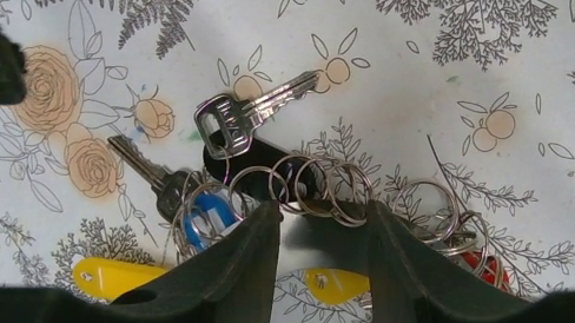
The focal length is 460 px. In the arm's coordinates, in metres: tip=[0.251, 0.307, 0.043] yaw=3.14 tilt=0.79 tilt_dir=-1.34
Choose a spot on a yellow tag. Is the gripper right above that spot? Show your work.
Yellow tag: pixel (331, 287)
Going straight down, the gripper lands at: (338, 195)
Error right in the image ≈ -0.003 m
Error up in the image ≈ -0.036 m
Image right, in the arm's axes = (cos(yaw), sin(yaw)) = (cos(3.14), sin(3.14)) = (-1.000, 0.002)
Image up, in the arm's axes = (-sin(yaw), cos(yaw)) = (-0.002, -1.000)
Move = error right * image right + error up * image up = -0.003 * (-1.000, 0.002) + (-0.036) * (-0.002, -1.000) = (0.003, 0.036) m
Target = tip + move = (0.251, 0.307) + (0.003, 0.036) = (0.254, 0.343) m
Length of the move = sqrt(0.003^2 + 0.036^2) = 0.036 m
Lined up (within 0.02 m)? 0.036 >= 0.02, so no
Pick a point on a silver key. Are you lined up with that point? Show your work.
Silver key: pixel (237, 117)
Going straight down, the gripper lands at: (338, 195)
Error right in the image ≈ -0.040 m
Error up in the image ≈ 0.029 m
Image right, in the arm's axes = (cos(yaw), sin(yaw)) = (cos(3.14), sin(3.14)) = (-1.000, 0.002)
Image up, in the arm's axes = (-sin(yaw), cos(yaw)) = (-0.002, -1.000)
Move = error right * image right + error up * image up = -0.040 * (-1.000, 0.002) + 0.029 * (-0.002, -1.000) = (0.040, -0.029) m
Target = tip + move = (0.251, 0.307) + (0.040, -0.029) = (0.291, 0.278) m
Length of the move = sqrt(0.040^2 + (-0.029)^2) = 0.049 m
Lined up (within 0.02 m)? 0.049 >= 0.02, so no
